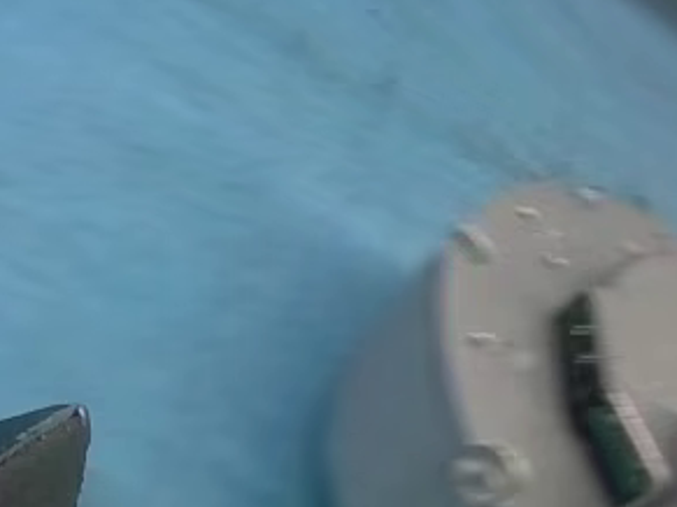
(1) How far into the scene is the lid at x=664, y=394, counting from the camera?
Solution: around 0.111 m
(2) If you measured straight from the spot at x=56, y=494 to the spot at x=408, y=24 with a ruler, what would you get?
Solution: around 0.193 m
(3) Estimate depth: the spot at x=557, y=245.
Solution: around 0.133 m
